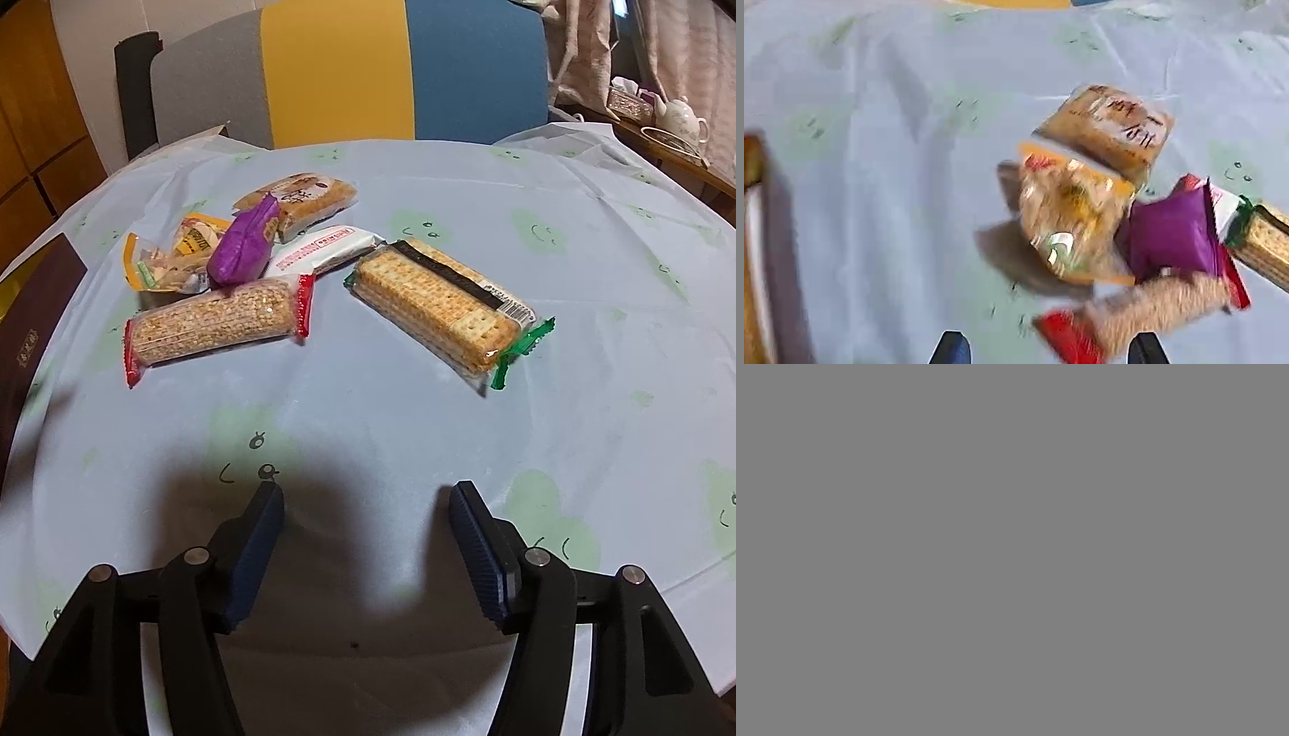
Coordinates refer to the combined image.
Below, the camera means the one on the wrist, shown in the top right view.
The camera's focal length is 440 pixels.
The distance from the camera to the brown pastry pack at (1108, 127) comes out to thirty centimetres.
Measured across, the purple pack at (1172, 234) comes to five centimetres.
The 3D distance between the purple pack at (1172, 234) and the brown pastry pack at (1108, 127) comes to eleven centimetres.
